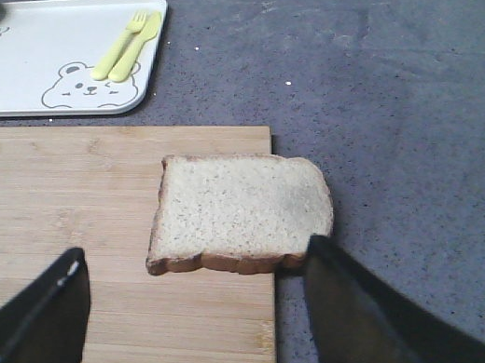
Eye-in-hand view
Input: Which direction and how far sideways to align the fingertips with the thick pale bread slice?
Output: Right by 3.6 centimeters
Input: How much approach distance remains between the fingertips and the thick pale bread slice?
Output: 21.9 centimeters
